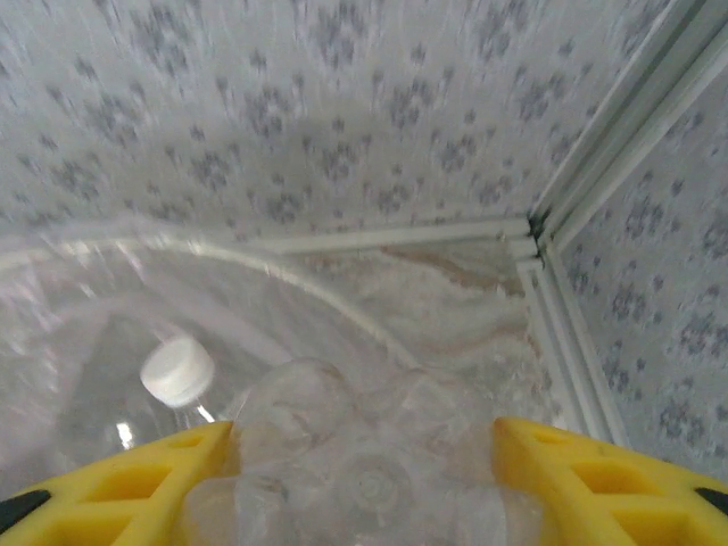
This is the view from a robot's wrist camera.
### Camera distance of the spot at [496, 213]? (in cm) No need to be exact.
Estimated at 53 centimeters.

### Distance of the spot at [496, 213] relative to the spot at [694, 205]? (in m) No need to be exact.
Approximately 0.21 meters.

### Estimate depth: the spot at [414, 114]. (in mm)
Around 377 millimeters.

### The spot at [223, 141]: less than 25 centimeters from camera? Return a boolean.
false

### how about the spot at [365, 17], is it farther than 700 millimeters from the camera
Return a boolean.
false

